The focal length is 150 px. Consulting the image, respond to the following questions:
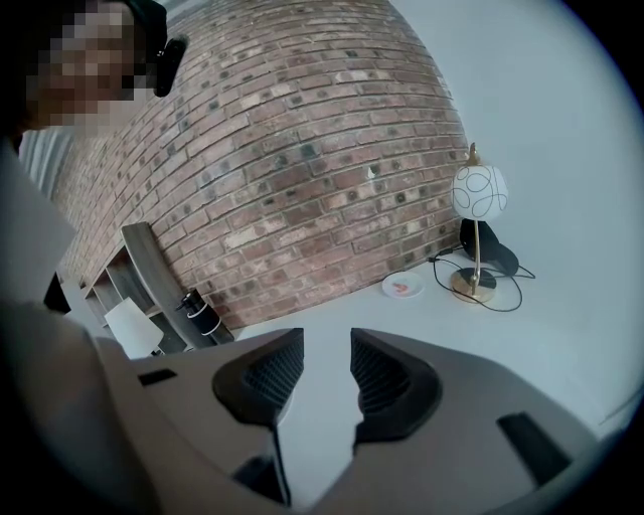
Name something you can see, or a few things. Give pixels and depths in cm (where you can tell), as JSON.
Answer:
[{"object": "small plate", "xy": [405, 286], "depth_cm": 50.3}, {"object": "lamp", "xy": [477, 191]}]

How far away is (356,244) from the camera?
0.53 m

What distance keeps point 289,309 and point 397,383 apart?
22.58 inches

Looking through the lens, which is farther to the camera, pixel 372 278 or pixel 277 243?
pixel 372 278

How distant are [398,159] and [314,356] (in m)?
0.68

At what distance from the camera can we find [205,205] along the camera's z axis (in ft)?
1.37

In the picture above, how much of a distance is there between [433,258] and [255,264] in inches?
27.91

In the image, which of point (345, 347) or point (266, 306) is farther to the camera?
point (266, 306)

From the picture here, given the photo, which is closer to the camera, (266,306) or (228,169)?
(228,169)

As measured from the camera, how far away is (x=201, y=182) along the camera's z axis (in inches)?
15.37

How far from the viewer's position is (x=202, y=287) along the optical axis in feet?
1.65

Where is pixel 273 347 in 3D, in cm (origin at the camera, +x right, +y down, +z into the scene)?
(-2.9, 5.1, 7.4)

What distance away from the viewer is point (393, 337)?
0.09 m

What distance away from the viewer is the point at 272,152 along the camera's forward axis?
398 mm

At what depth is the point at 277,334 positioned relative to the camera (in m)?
0.09

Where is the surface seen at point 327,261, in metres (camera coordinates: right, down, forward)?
(0.005, 0.023, 0.533)

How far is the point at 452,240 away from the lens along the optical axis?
581mm

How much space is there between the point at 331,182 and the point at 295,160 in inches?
5.15
